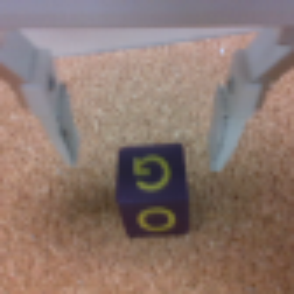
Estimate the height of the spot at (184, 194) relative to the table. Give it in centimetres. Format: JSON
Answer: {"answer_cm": 3.4}
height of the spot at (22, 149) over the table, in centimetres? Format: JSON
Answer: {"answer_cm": 0.0}
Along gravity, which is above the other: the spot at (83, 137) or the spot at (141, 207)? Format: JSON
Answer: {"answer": "spot at (141, 207)"}
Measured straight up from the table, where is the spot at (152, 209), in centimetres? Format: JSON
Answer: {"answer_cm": 2.7}
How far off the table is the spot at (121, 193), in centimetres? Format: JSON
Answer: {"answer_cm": 3.5}
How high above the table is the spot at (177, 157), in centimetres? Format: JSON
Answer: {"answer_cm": 3.5}
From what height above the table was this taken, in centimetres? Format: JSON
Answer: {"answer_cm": 18.0}
